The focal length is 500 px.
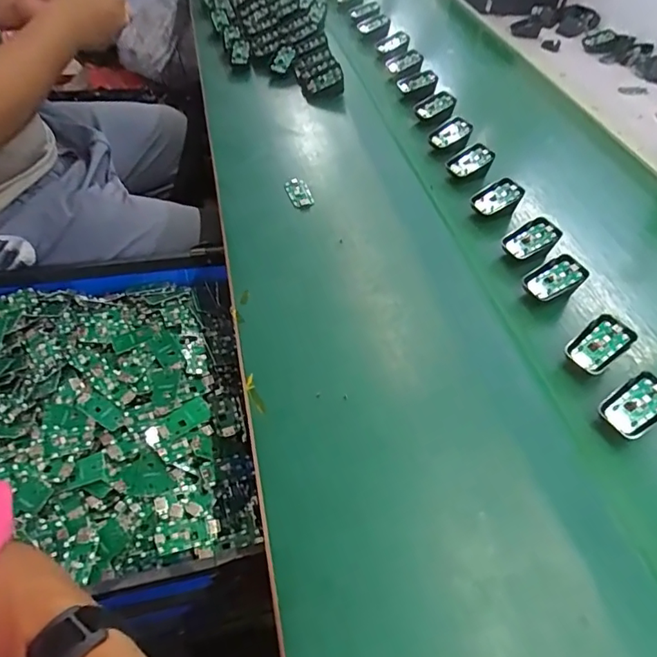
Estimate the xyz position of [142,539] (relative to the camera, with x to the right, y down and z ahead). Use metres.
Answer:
(-0.189, 0.214, 0.504)

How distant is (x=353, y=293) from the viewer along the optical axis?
58.9 cm

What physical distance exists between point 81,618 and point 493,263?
0.57m

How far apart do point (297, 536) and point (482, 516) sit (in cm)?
15.6

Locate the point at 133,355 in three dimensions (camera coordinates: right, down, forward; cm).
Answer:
(-24.7, 3.5, 62.9)

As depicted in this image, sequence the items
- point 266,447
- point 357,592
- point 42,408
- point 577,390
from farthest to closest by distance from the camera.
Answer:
point 42,408, point 577,390, point 266,447, point 357,592

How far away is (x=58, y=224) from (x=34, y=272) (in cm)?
7.4

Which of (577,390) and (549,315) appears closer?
(577,390)

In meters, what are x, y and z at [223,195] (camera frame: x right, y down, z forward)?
(-0.152, -0.194, 0.722)

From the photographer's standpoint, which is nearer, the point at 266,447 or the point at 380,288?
the point at 266,447

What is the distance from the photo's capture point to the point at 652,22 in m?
1.17

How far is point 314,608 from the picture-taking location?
1.221ft

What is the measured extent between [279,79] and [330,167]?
0.28 m

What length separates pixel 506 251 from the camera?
2.130ft

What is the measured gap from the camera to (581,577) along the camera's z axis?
39.9 centimetres

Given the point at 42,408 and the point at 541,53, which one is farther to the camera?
the point at 541,53

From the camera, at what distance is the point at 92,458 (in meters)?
0.55

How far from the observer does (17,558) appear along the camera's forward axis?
319mm

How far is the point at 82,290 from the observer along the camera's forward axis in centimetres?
69.0

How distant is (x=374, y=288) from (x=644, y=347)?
0.31m

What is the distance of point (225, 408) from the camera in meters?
0.60

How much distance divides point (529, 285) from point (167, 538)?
1.617 ft

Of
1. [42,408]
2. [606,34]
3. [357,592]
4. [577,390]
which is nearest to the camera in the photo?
[357,592]
